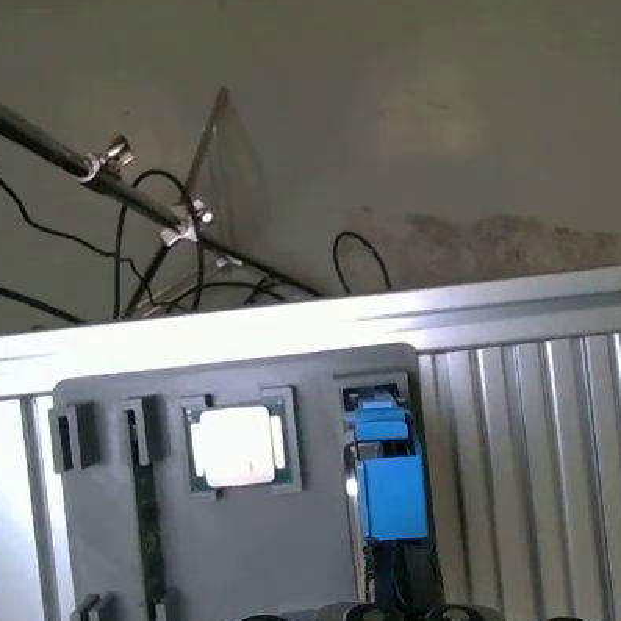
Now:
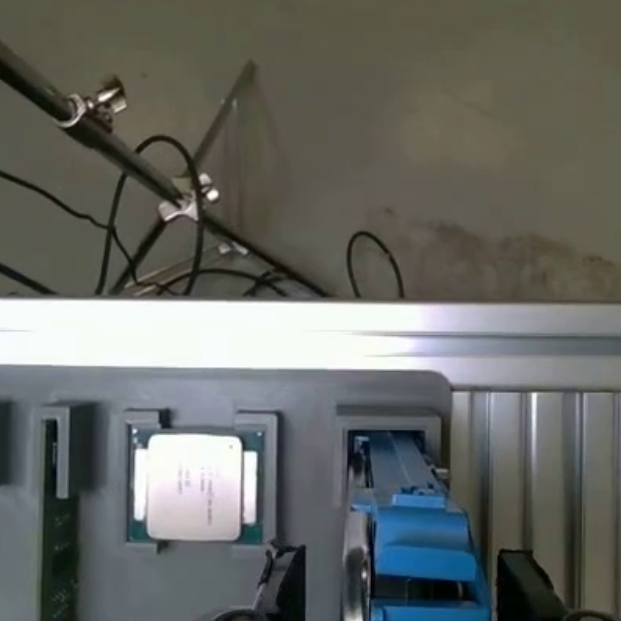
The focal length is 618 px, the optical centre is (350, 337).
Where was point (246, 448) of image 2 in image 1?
[271, 413]
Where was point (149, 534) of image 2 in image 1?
[209, 485]
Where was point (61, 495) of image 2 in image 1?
[143, 462]
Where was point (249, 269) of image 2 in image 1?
[246, 279]
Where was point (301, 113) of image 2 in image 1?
[275, 129]
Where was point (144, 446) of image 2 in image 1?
[197, 421]
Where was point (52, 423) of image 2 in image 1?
[130, 411]
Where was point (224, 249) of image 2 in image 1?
[221, 263]
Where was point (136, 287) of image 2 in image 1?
[148, 306]
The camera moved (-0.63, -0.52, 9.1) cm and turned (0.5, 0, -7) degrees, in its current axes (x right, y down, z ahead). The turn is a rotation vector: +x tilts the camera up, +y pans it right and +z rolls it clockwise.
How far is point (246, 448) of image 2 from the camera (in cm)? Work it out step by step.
Same point in image 1: (271, 413)
Lens distortion: small
Without the rotation = (271, 413) rotated by (-0.5, 0, 7) degrees = (262, 408)
Disparity in y = 408 - 448 = -40 px
Pixels from centre = 408 - 337 = 71 px
Depth = (focal length * move down - pixels from centre * move ahead) / disparity = (618 * (-0.52) - 71 * 9.1) / (-40) = (-321.36 - 646.1) / (-40) = -967.46 / (-40) = 24.2 cm
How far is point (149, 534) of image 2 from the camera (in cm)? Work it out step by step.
Same point in image 1: (209, 485)
Lens distortion: small
Without the rotation = (209, 485) rotated by (-0.5, 0, 7) degrees = (191, 472)
Disparity in y = 472 - 534 = -62 px
Pixels from centre = 472 - 337 = 135 px
Depth = (focal length * move down - pixels from centre * move ahead) / disparity = (618 * (-0.52) - 135 * 9.1) / (-62) = (-321.36 - 1228.5) / (-62) = -1549.86 / (-62) = 25.0 cm
